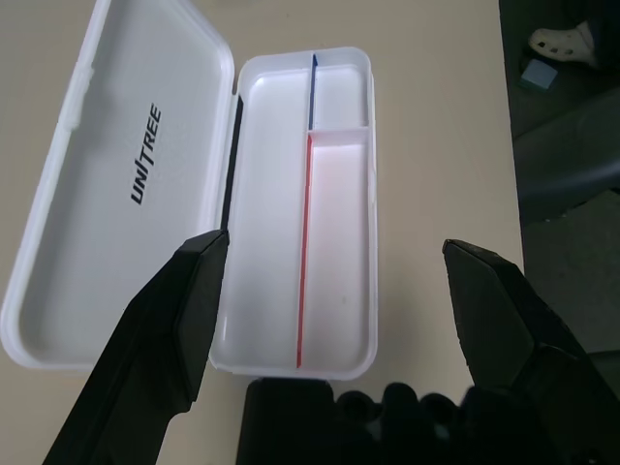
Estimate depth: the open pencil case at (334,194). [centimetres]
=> Close to 22.2 centimetres.
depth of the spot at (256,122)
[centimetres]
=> It's 24.9 centimetres away.
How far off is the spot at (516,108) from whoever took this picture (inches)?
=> About 44.3 inches from the camera.
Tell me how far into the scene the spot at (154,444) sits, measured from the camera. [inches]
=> 3.1 inches from the camera.
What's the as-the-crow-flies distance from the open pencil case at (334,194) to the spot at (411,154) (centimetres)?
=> Approximately 5.1 centimetres.
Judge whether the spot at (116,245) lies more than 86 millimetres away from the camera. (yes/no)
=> yes
